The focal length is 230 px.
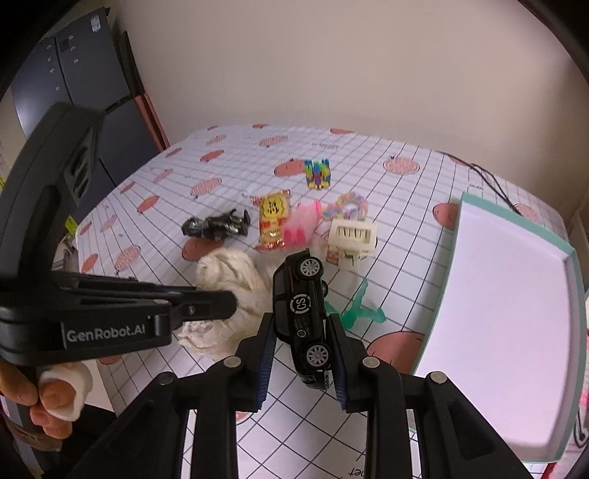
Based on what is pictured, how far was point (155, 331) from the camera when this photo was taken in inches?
2.70

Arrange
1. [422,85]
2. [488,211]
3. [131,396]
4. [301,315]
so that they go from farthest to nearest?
[422,85]
[488,211]
[131,396]
[301,315]

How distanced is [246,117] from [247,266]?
32.13 inches

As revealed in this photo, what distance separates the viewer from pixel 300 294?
10.6 centimetres

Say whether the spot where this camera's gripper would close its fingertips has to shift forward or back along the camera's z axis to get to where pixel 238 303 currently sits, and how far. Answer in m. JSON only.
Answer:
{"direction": "forward", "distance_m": 0.019}

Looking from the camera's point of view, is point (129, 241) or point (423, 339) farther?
point (129, 241)

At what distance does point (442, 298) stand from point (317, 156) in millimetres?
356

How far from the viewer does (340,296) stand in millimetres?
220

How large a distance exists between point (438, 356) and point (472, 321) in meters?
0.053

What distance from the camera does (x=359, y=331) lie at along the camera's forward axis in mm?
194

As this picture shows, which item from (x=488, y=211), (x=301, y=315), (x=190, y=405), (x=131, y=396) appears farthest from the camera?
(x=488, y=211)

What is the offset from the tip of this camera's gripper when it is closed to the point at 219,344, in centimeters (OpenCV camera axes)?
(-5.3, 1.9, 0.7)

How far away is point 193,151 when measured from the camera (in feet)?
1.999

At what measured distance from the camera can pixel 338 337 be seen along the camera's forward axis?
0.302 ft

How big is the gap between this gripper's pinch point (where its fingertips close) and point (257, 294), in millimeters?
43

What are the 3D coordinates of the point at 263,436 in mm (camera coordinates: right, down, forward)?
(-30, 146, 145)

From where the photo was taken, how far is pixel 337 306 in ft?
0.701

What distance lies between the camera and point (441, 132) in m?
0.384

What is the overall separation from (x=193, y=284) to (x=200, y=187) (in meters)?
0.255

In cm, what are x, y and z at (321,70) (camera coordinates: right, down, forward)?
(6.1, -49.9, 44.0)

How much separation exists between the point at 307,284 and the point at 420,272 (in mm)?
167

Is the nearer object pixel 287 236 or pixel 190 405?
pixel 190 405

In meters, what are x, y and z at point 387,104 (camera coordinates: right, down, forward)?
(0.214, -0.373, 0.422)

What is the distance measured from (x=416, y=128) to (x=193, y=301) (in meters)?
0.567

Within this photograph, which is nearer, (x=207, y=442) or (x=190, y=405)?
(x=207, y=442)

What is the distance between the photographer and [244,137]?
1.887 ft

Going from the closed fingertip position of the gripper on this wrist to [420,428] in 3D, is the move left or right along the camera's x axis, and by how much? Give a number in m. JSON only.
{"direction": "right", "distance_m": 0.040}
